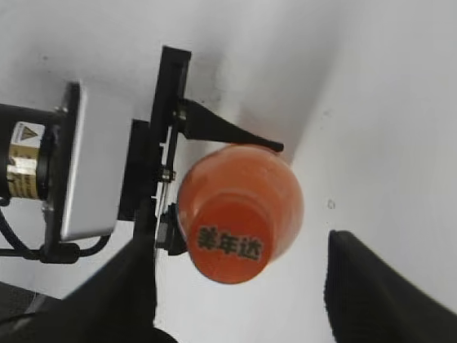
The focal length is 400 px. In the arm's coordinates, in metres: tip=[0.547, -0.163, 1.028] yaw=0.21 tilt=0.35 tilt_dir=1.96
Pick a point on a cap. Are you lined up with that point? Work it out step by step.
Cap: pixel (228, 240)
Where the gripper would land: (242, 264)
Gap right in the image ~ -0.005 m
Gap up in the image ~ 0.007 m
Image right, in the arm's axes = (cos(yaw), sin(yaw)) = (cos(0.21), sin(0.21)) = (0.978, 0.208)
Image up, in the arm's axes = (-sin(yaw), cos(yaw)) = (-0.208, 0.978)
Move = gap right * image right + gap up * image up = -0.005 * (0.978, 0.208) + 0.007 * (-0.208, 0.978) = (-0.006, 0.006) m
Target = tip + move = (0.547, -0.163) + (-0.006, 0.006) = (0.541, -0.157) m
Length of the move = sqrt((-0.006)**2 + 0.006**2) = 0.008 m
Lined up (within 0.02 m)? 0.008 < 0.02, so yes
